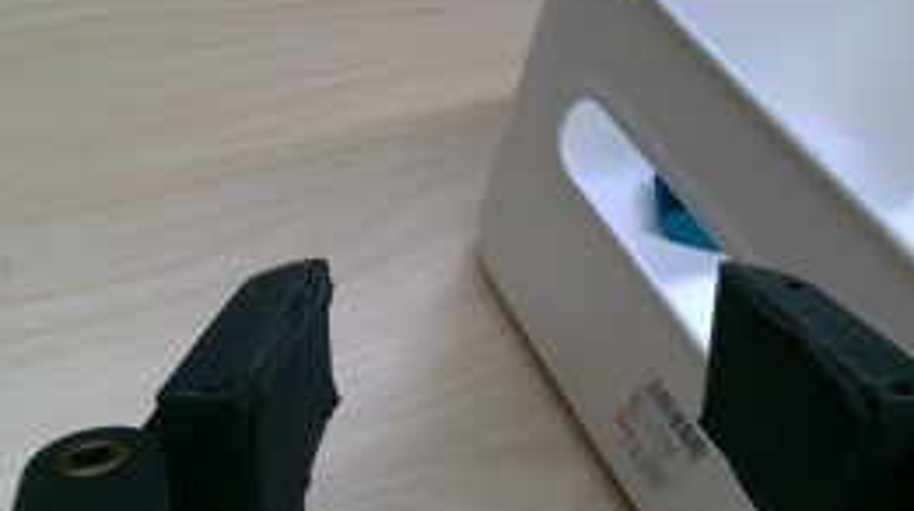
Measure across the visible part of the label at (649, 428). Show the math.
True size ≈ 2.6 cm
Opposite edges: (627, 401), (685, 471)
Size in the image = √((685 - 627)² + (471 - 401)²) = 91 px
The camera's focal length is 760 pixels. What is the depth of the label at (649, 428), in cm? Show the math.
Distance from the camera = focal length × true size / size in the image = 760 × 2.6 / 91 = 21.7 cm
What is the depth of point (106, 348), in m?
0.251
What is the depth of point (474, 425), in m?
0.263
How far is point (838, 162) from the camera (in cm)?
38.3
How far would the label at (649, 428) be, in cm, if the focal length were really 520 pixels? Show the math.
Distance from the camera = focal length × true size / size in the image = 520 × 2.6 / 91 = 14.9 cm
